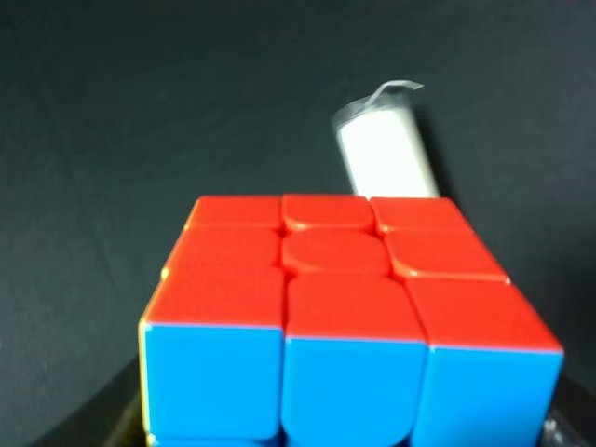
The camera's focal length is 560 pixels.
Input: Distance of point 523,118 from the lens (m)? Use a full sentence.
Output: Point 523,118 has a depth from the camera of 0.393 m.
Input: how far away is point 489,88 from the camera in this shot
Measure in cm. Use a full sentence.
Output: Looking through the camera, point 489,88 is about 39.9 cm away.
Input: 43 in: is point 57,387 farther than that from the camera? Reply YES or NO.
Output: NO
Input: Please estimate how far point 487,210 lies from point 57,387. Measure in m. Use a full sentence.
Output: The distance of point 487,210 from point 57,387 is about 0.347 m.
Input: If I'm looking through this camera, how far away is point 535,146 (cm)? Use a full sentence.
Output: Seen from the camera, point 535,146 lies at a depth of 39.0 cm.
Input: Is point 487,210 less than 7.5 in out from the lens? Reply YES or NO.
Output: NO
